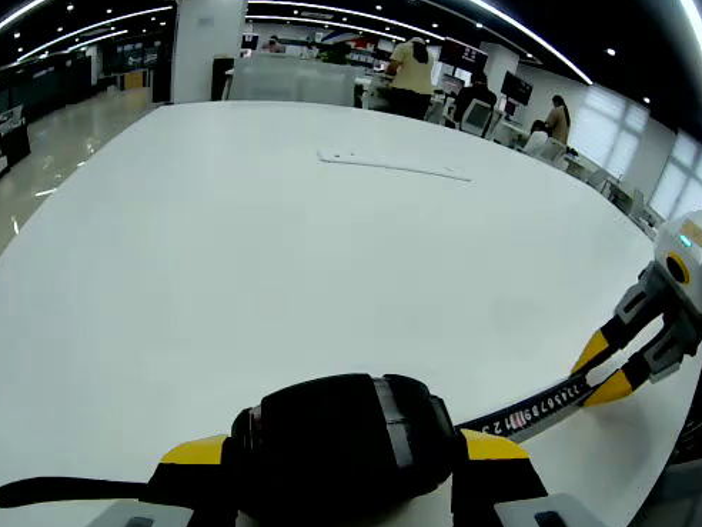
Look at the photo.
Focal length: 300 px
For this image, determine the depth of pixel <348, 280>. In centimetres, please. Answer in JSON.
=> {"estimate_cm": 24.8}
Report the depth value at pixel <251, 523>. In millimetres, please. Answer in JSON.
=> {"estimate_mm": 100}
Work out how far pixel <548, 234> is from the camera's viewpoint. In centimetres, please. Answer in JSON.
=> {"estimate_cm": 42.2}
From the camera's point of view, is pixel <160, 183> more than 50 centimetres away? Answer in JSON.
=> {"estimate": false}
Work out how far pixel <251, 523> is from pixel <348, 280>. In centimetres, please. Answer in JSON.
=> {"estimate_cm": 19.0}
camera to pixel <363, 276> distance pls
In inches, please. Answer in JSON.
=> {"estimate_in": 10.0}
